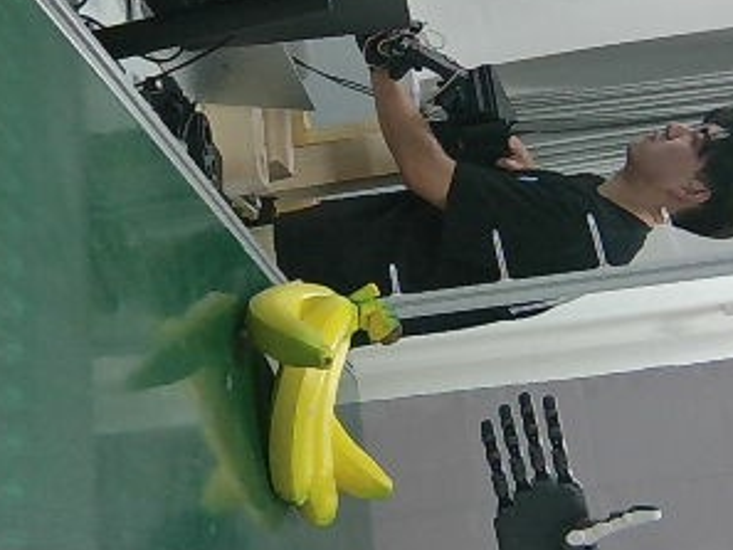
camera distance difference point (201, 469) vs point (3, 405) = 27.7 cm
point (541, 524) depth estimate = 129.1 cm
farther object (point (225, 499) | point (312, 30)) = Point (312, 30)
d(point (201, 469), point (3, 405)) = 28.8 cm
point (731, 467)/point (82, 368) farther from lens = Point (731, 467)
